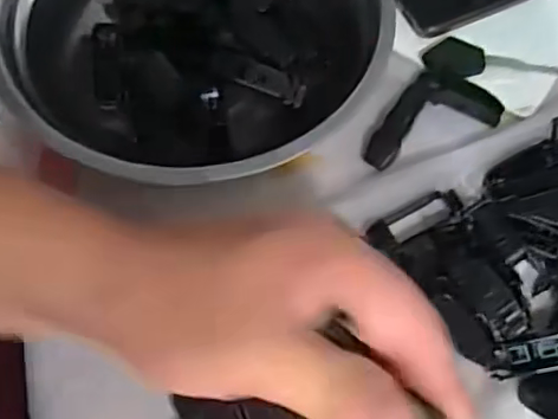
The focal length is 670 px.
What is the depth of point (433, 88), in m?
0.378
